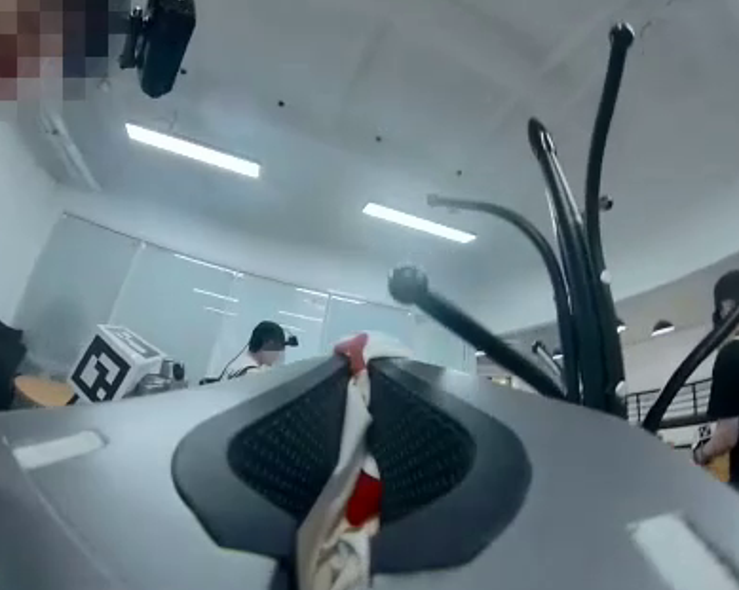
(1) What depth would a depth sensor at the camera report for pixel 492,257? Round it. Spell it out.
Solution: three hundred eighty-eight centimetres
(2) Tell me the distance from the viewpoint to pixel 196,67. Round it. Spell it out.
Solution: one hundred eighty-eight centimetres
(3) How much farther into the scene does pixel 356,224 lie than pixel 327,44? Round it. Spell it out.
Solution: one hundred eighty-eight centimetres
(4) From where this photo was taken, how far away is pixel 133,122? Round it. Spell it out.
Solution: one hundred fifty-eight centimetres
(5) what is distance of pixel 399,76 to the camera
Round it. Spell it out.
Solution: one hundred ninety-nine centimetres
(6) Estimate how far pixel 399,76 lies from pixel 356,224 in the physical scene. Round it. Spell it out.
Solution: one hundred ninety-five centimetres
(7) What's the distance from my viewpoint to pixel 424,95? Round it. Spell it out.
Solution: two hundred fourteen centimetres
